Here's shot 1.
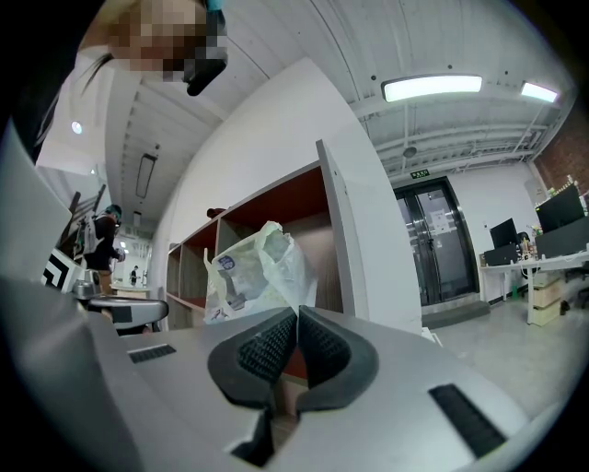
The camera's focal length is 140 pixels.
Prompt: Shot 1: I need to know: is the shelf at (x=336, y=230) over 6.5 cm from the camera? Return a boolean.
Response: true

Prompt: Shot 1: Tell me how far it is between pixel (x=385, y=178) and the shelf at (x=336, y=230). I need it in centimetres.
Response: 20.7

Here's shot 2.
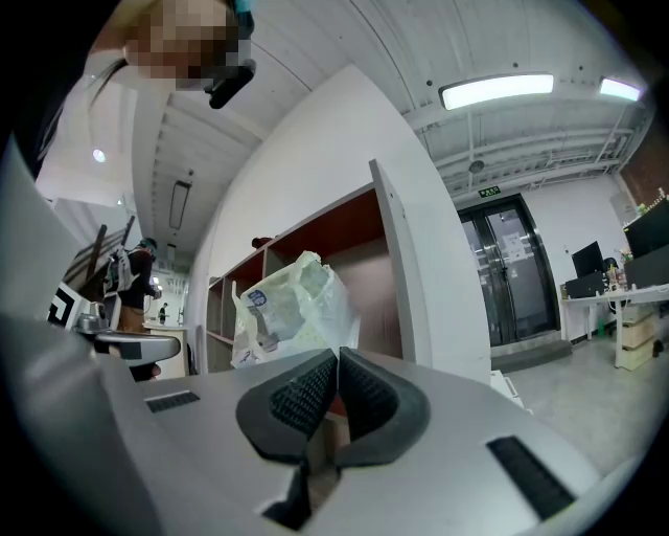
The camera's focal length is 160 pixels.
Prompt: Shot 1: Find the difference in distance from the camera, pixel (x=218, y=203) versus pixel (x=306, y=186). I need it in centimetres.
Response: 38.1

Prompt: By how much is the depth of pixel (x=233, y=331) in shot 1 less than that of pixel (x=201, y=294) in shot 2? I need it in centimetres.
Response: 127.3

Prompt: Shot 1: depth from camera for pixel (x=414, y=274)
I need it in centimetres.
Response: 18.9

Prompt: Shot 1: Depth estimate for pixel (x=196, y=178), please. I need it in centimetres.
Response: 100.0

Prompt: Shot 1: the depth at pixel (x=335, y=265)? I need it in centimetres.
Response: 26.2

